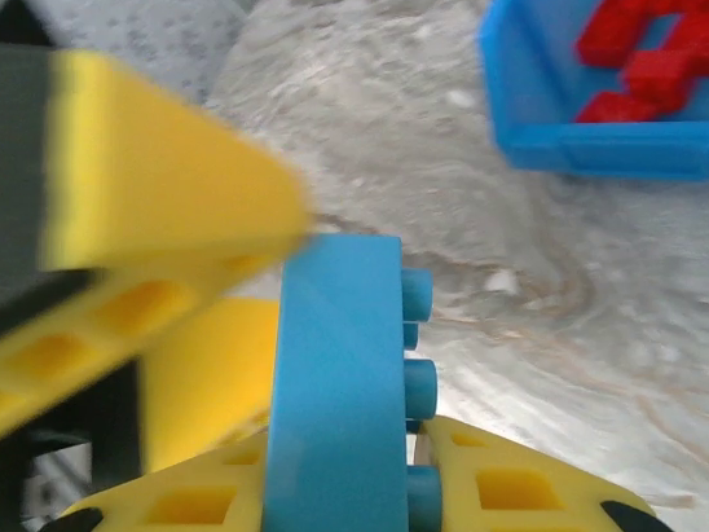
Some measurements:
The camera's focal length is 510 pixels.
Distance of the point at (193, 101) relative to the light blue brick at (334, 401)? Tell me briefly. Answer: ~30.6 inches
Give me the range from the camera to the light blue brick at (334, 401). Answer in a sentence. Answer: It's about 2.8 inches away.
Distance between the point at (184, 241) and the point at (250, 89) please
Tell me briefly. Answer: Roughly 25.7 inches in a straight line.
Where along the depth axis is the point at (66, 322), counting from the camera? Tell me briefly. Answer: About 2.3 inches.
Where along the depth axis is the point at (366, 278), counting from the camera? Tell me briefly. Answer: 3.2 inches or so.
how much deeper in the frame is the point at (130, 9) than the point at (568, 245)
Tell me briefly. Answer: Roughly 14.1 inches farther from the camera.
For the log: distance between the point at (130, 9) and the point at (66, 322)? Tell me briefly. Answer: 30.4 inches
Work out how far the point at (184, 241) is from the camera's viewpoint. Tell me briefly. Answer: Roughly 2.4 inches from the viewpoint.
